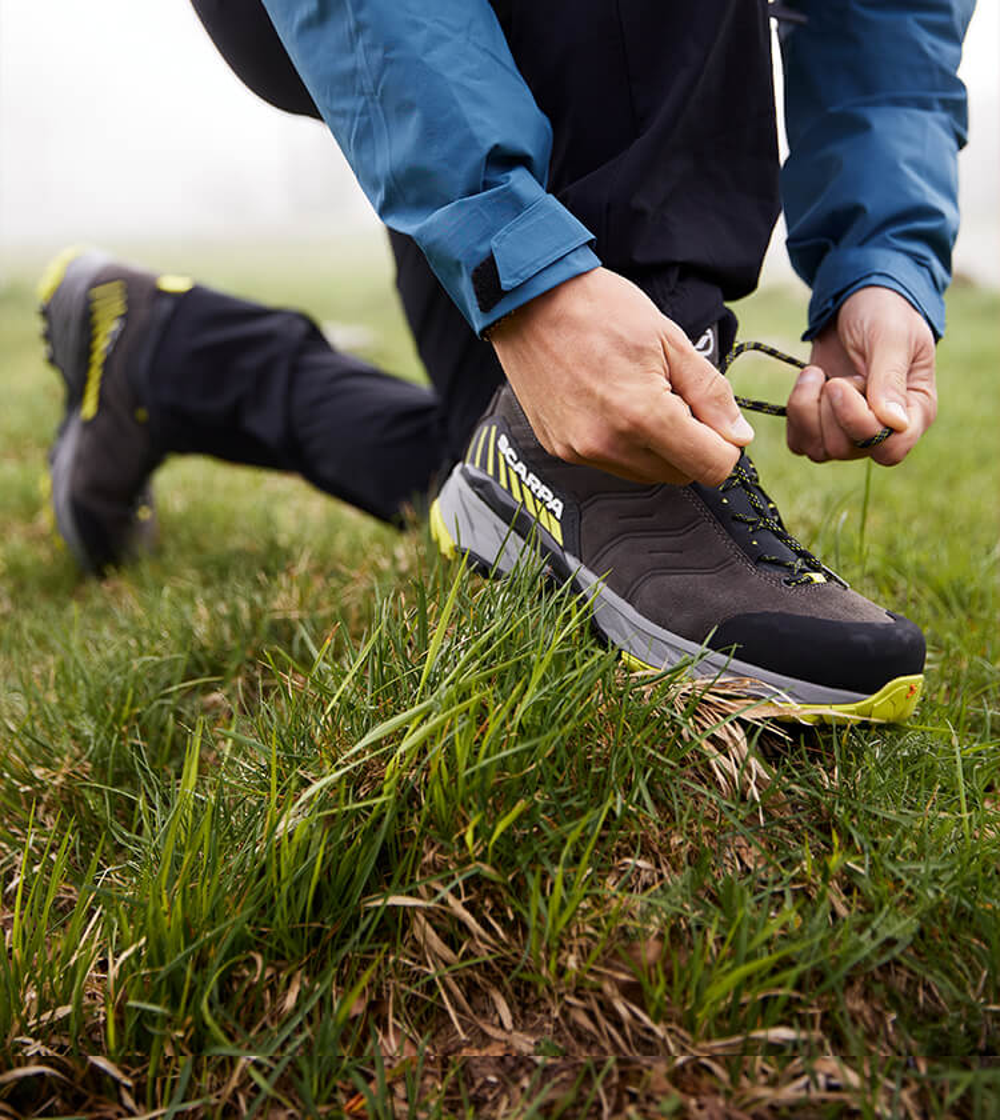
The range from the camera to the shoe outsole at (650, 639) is 73.5 centimeters.
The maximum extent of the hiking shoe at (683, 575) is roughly 30.1 centimeters.
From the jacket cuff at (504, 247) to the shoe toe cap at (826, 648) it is 27.4 centimeters.
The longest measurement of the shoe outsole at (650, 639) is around 30.0 centimeters.
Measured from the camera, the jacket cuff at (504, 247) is 65.8 centimeters away.
